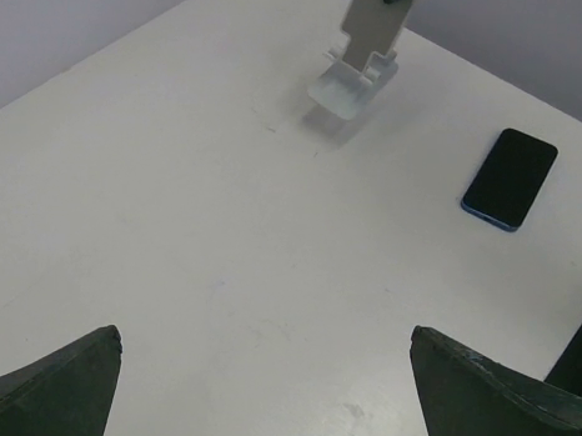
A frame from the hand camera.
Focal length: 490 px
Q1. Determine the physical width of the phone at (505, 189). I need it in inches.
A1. Around 2.7 inches

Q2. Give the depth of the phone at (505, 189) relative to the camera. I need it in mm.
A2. Around 565 millimetres

